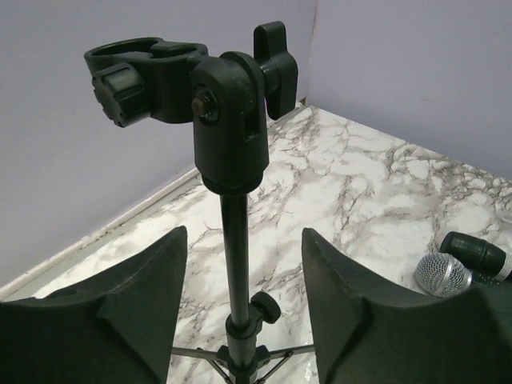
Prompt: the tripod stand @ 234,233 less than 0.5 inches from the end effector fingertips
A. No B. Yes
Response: A. No

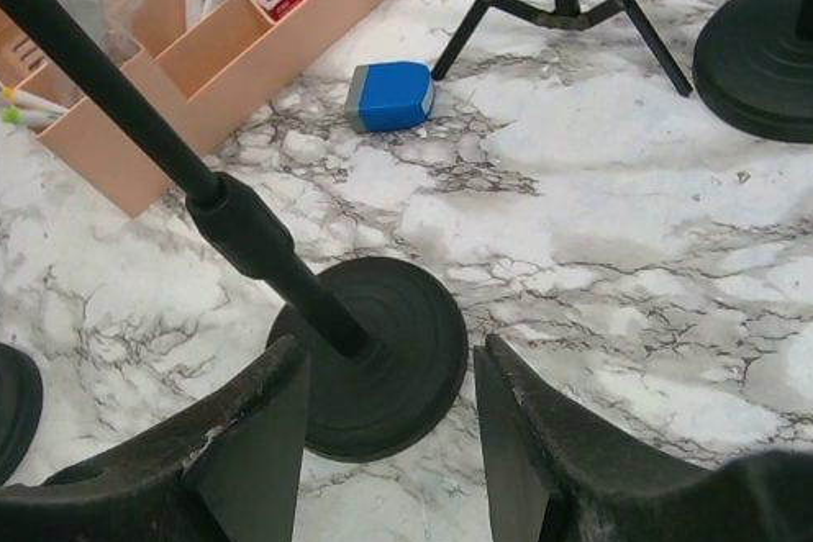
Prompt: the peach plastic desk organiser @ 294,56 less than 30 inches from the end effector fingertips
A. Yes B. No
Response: A. Yes

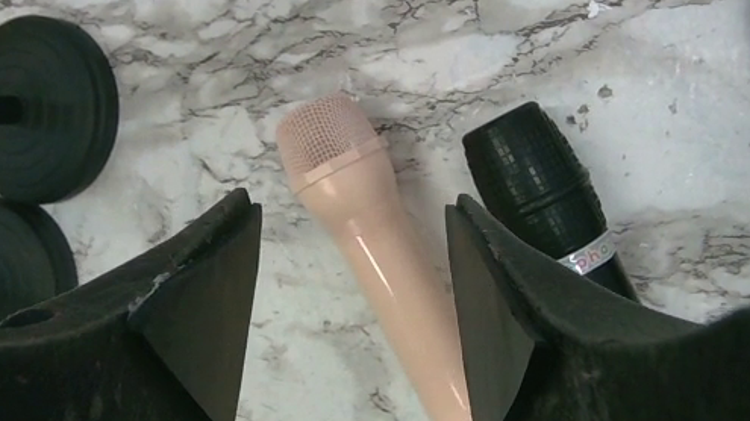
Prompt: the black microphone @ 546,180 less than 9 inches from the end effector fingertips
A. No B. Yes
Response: B. Yes

